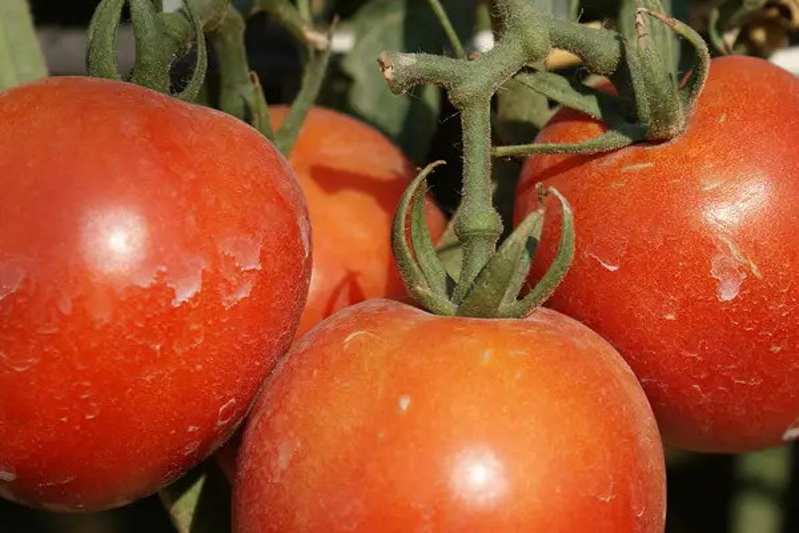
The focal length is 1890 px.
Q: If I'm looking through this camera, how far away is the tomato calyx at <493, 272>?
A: About 30.5 cm.
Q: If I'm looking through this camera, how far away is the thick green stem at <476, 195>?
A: About 32.0 cm.
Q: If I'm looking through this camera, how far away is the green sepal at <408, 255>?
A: About 31.4 cm.
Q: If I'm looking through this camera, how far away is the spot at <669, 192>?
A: About 32.3 cm.
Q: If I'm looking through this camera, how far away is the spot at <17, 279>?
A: About 29.0 cm.
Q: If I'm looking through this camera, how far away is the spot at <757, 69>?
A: About 33.9 cm.
